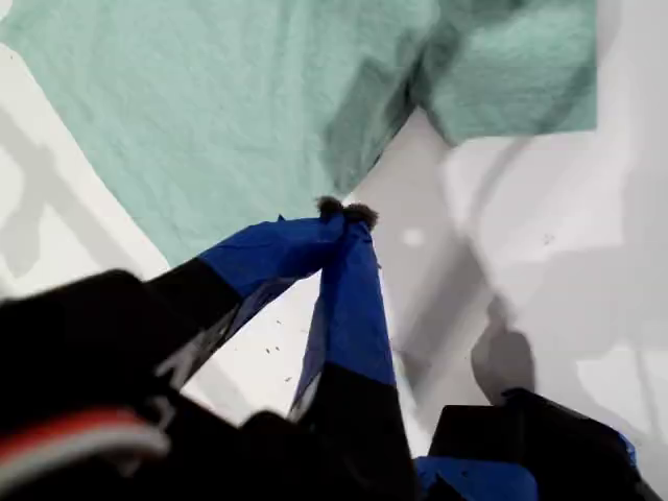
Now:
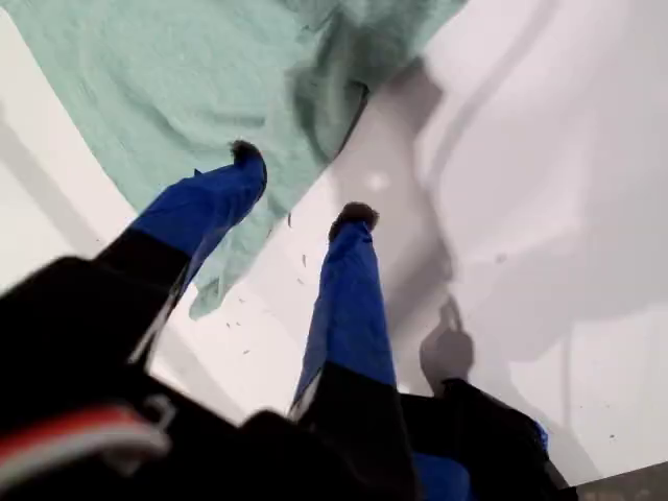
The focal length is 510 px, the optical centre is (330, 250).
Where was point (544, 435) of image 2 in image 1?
[630, 449]
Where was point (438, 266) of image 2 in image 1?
[479, 260]
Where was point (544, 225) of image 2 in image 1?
[591, 197]
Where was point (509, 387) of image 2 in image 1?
[580, 393]
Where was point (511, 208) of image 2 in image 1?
[551, 183]
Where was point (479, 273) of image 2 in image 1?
[526, 262]
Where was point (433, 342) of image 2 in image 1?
[485, 348]
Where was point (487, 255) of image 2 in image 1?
[532, 240]
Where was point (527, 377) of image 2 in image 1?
[599, 378]
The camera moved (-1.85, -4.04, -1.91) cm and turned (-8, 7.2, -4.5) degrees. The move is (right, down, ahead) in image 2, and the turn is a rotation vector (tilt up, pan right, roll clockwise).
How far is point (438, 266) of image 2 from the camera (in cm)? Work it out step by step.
In image 1: (479, 260)
Lens distortion: small
With the camera's turn undone = (479, 260) rotated by (8, -7.2, 4.5) degrees = (414, 198)
Parallax in y = 198 - 266 = -68 px
Pixels from centre = 198 - 250 = -52 px
Depth = (focal length × move down - pixels from centre × move ahead) / parallax = (510 × (-4.04) - (-52) × (-1.91)) / (-68) = (-2060.4 - 99.32) / (-68) = -2159.72 / (-68) = 31.8 cm
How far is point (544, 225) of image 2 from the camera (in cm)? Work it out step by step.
In image 1: (591, 197)
Lens distortion: small
With the camera's turn undone = (591, 197) rotated by (8, -7.2, 4.5) degrees = (525, 146)
Parallax in y = 146 - 225 = -79 px
Pixels from centre = 146 - 250 = -104 px
Depth = (focal length × move down - pixels from centre × move ahead) / parallax = (510 × (-4.04) - (-104) × (-1.91)) / (-79) = (-2060.4 - 198.64) / (-79) = -2259.04 / (-79) = 28.6 cm
